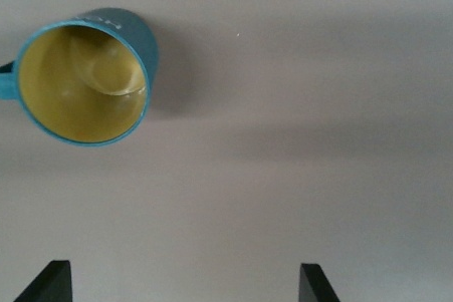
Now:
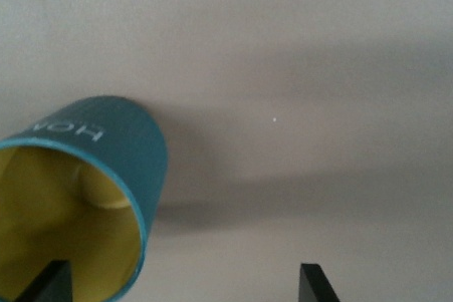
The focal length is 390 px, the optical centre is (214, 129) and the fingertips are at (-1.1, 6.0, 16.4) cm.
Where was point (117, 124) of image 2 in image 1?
[127, 24]
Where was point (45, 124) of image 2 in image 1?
[83, 17]
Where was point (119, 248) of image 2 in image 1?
[122, 116]
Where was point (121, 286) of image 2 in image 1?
[126, 128]
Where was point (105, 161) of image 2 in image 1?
[127, 40]
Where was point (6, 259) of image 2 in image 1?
[51, 114]
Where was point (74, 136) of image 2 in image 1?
[105, 24]
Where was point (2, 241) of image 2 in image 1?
[47, 102]
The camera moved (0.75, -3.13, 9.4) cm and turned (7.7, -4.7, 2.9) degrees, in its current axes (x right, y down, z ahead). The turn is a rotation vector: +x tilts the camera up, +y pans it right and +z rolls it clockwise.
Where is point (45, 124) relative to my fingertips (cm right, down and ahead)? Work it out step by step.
Same point in image 1: (83, 17)
Lens distortion: small
Without the rotation = (83, 17) rotated by (-7.7, 4.7, -2.9) degrees = (117, 79)
Disparity in x = 117 − 45 = 72 px
Pixels from centre = 117 − 214 = -97 px
Depth = (focal length × move right − pixels from centre × move ahead) ÷ disparity = (390 × 0.75 − (-97) × 9.4) ÷ 72 = (292.5 − (-911.8)) ÷ 72 = 1204.3 ÷ 72 = 16.7 cm
Right of the camera = (x − centre x) × depth ÷ focal length = (45 − 214) × 16.7 ÷ 390 = -7.2 cm
Down from the camera = (y − centre y) × depth ÷ focal length = (124 − 129) × 16.7 ÷ 390 = -0.2 cm
Offset = (right, down, depth) − fingertips = (-7.2, -0.2, 16.7) − (-1.1, 6.0, 16.4) = (-6.1, -6.2, 0.3) cm
Is that point where the fingertips would close? no
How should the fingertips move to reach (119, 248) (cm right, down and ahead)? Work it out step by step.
Same point in image 1: (122, 116)
Lens distortion: small
Without the rotation = (122, 116) rotated by (-7.7, 4.7, -2.9) degrees = (156, 172)
Disparity in y = 172 − 248 = -76 px
Pixels from centre = 172 − 129 = 43 px
Depth = (focal length × move down − pixels from centre × move ahead) ÷ disparity = (390 × (-3.13) − 43 × 9.4) ÷ (-76) = (-1220.7 − 404.2) ÷ (-76) = -1624.9 ÷ (-76) = 21.4 cm
Right of the camera = (x − centre x) × depth ÷ focal length = (119 − 214) × 21.4 ÷ 390 = -5.2 cm
Down from the camera = (y − centre y) × depth ÷ focal length = (248 − 129) × 21.4 ÷ 390 = 6.5 cm
Offset = (right, down, depth) − fingertips = (-5.2, 6.5, 21.4) − (-1.1, 6.0, 16.4) = (-4.1, 0.5, 5.0) cm
Is that point where the fingertips would close? no
